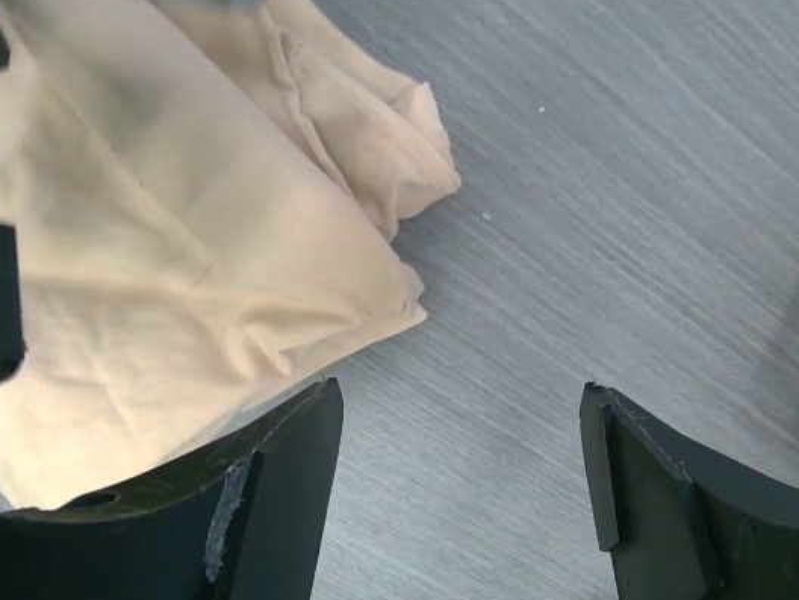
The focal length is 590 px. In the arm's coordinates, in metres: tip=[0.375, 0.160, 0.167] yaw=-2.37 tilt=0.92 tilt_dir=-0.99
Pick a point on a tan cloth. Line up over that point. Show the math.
Tan cloth: pixel (208, 171)
Going straight down, the gripper lands at: (393, 373)
Error right in the image ≈ -0.076 m
Error up in the image ≈ 0.075 m
Image right, in the arm's axes = (cos(yaw), sin(yaw)) = (cos(-2.37), sin(-2.37)) = (-0.717, -0.697)
Image up, in the arm's axes = (-sin(yaw), cos(yaw)) = (0.697, -0.717)
Move = error right * image right + error up * image up = -0.076 * (-0.717, -0.697) + 0.075 * (0.697, -0.717) = (0.107, -0.001) m
Goal = tip + move = (0.375, 0.160) + (0.107, -0.001) = (0.482, 0.159) m
Length of the move = sqrt(0.107^2 + (-0.001)^2) = 0.107 m
Lined up already (within 0.02 m)? 0.107 >= 0.02, so no
